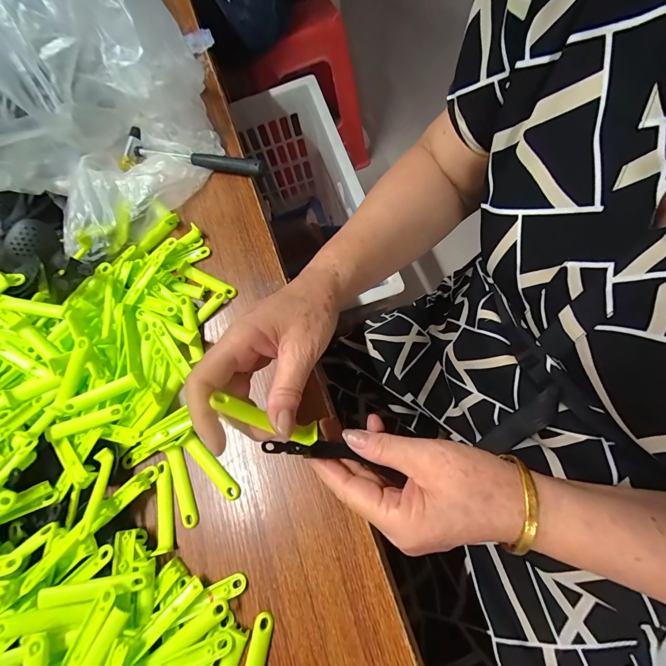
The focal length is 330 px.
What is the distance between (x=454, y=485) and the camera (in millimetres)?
203

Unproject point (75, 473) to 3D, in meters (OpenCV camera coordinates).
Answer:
(-0.236, 0.129, 0.303)

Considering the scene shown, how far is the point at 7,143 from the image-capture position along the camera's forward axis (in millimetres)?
368

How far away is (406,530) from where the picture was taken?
7.92 inches

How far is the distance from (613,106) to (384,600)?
0.350 meters

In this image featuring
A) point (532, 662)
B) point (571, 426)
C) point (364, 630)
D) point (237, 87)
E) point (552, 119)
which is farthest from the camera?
point (237, 87)

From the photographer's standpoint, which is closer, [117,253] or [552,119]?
[552,119]

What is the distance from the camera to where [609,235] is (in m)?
0.182

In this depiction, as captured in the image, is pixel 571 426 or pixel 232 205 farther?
pixel 232 205

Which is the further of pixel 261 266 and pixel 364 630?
pixel 261 266

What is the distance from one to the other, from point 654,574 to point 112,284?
1.623 ft

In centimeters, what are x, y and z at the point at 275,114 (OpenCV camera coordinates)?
(-14.1, -53.9, 82.6)

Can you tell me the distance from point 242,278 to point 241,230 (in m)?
0.065

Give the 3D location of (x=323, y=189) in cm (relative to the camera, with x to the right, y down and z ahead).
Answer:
(-3.3, -47.4, 110.2)

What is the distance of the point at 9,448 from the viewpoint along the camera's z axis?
305 millimetres

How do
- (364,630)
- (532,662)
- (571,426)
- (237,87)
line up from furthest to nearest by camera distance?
(237,87), (532,662), (571,426), (364,630)

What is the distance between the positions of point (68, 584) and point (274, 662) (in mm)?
174

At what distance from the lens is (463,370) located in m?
0.369

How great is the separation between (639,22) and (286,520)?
37.9cm

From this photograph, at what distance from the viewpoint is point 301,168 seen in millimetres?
997

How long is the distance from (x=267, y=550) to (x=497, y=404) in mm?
257

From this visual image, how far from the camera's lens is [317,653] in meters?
0.250

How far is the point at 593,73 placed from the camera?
0.174 meters
